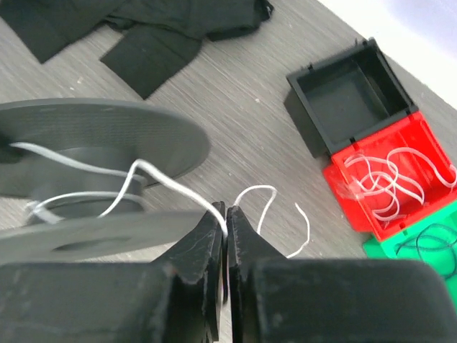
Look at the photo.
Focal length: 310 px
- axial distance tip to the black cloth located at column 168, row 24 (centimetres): 39.9
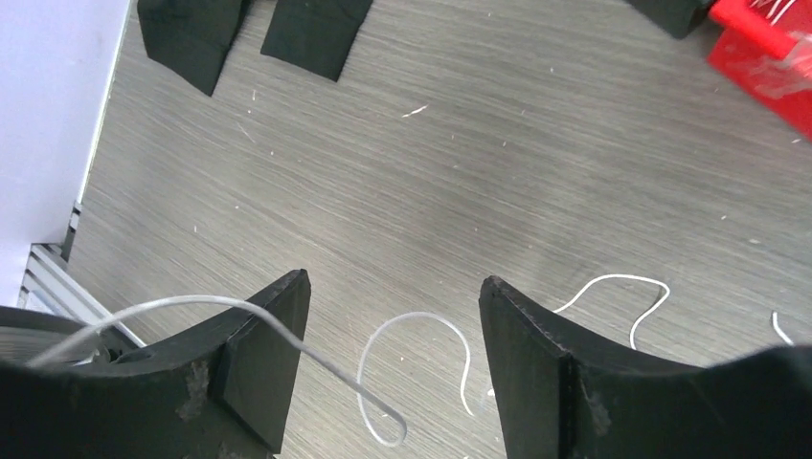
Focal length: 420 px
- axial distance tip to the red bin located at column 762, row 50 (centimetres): 11.3
